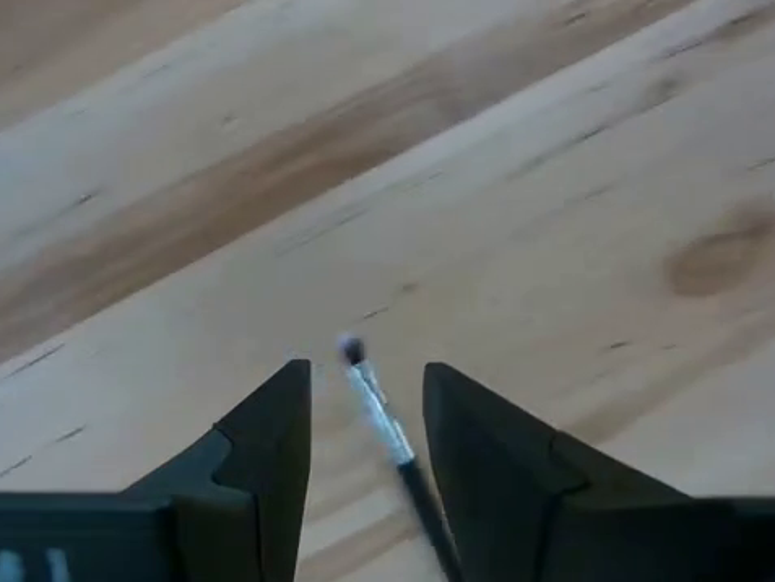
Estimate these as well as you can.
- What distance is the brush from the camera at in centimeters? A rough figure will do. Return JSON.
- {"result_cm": 14}
